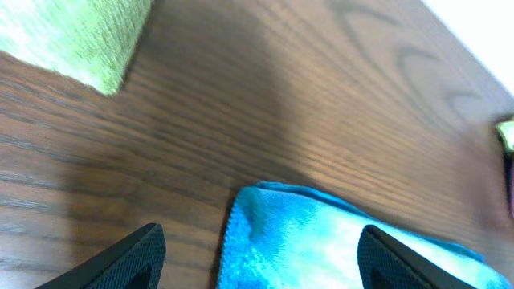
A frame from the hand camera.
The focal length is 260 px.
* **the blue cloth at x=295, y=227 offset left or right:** 2.2 cm to the right
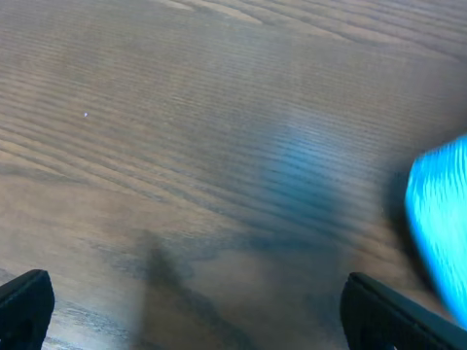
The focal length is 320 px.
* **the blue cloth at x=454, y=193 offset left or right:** 12.2 cm to the right
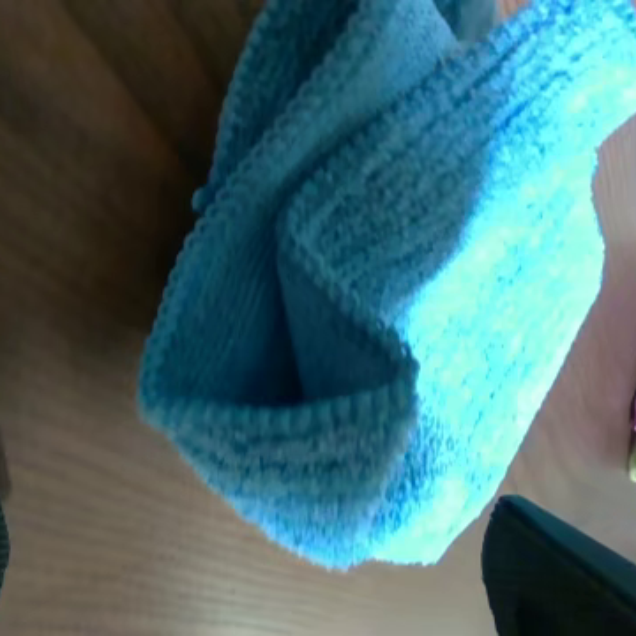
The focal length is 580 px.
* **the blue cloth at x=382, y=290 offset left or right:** 2.6 cm to the right
